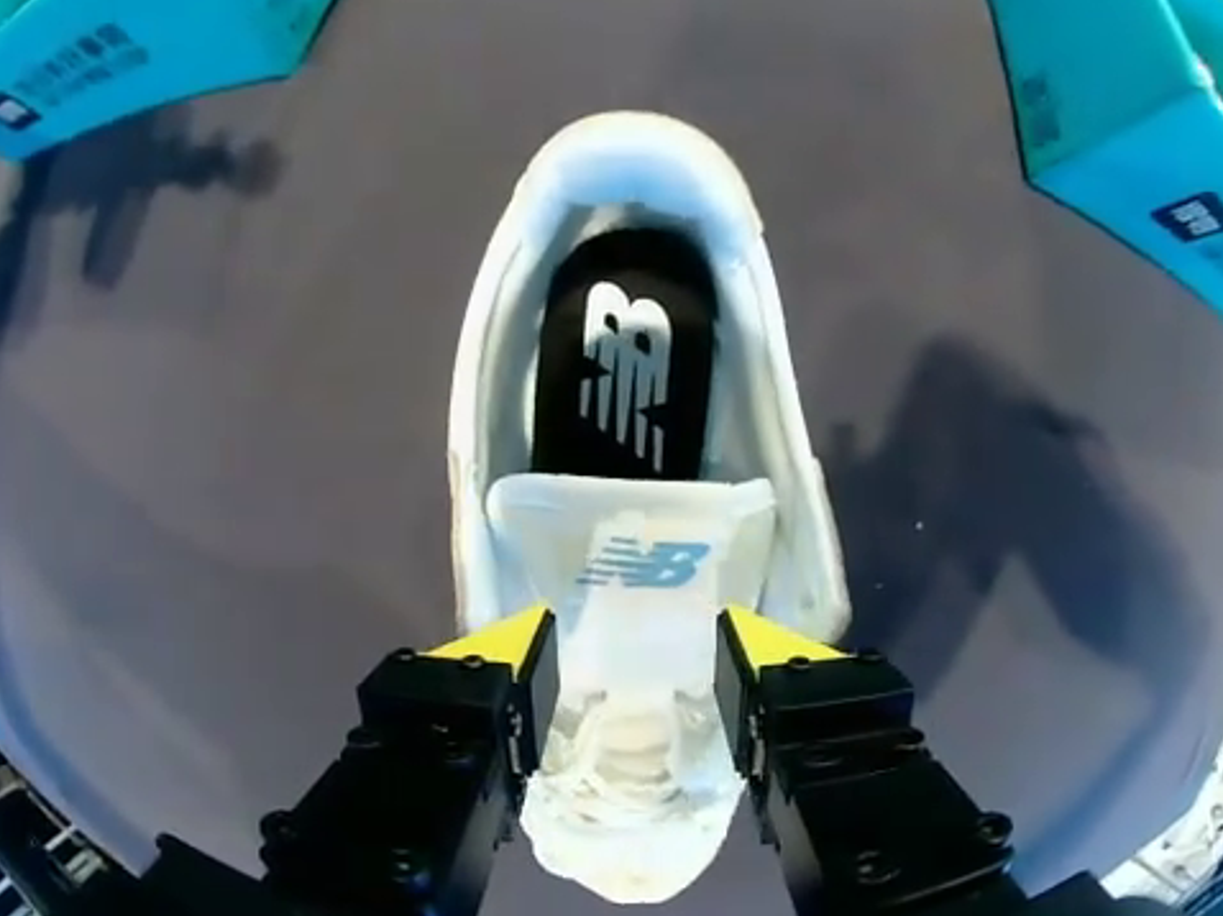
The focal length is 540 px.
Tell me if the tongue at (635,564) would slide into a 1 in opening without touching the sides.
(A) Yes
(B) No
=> (B)
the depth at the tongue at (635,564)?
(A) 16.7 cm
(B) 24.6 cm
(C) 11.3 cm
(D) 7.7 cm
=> (C)
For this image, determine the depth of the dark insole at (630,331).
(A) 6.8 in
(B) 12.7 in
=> (A)
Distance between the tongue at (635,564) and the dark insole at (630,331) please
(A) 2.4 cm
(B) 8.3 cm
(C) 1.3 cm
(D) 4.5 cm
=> (B)
